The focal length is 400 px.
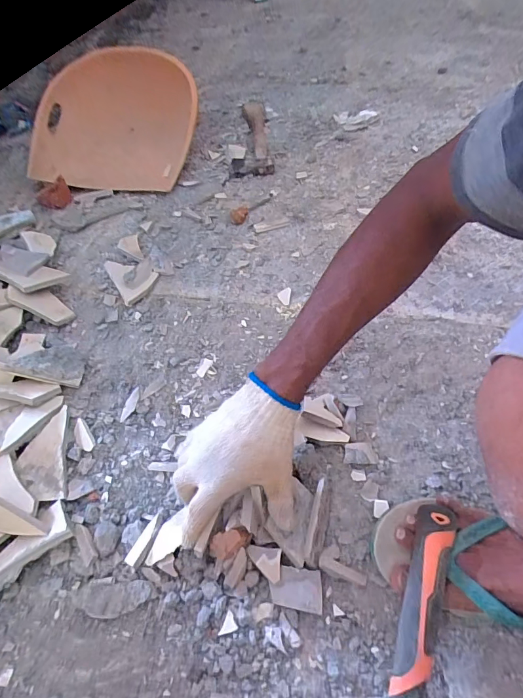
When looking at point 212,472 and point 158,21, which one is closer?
point 212,472

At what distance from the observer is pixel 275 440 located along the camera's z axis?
1.346 ft

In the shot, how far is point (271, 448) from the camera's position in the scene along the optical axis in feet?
1.351

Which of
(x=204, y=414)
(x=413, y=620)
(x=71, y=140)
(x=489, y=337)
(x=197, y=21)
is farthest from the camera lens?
(x=197, y=21)

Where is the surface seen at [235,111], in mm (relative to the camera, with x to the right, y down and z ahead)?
(-66, -607, 1021)

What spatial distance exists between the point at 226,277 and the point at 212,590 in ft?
1.594

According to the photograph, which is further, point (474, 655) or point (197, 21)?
point (197, 21)

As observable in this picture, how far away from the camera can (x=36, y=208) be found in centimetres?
82.7

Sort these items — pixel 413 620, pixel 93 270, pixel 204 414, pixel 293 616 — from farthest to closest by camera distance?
pixel 93 270 → pixel 204 414 → pixel 293 616 → pixel 413 620

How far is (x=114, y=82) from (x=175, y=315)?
21.80 inches

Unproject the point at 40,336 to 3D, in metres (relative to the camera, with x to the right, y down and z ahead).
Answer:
(-0.350, -0.020, 0.632)

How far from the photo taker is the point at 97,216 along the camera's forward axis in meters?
0.810

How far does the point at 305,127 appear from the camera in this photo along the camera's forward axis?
1.012 m

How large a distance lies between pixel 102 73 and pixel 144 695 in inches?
40.31

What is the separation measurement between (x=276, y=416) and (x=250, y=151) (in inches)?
28.49

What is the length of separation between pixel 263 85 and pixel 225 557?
3.784ft

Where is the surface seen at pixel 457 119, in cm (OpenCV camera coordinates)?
(52.0, -60.7, 105.7)

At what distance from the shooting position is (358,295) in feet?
1.259

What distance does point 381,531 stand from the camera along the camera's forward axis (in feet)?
1.481

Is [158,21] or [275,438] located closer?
[275,438]

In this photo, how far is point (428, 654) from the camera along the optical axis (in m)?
0.362

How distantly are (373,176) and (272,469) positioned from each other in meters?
0.752

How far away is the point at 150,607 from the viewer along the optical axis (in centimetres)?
43.0
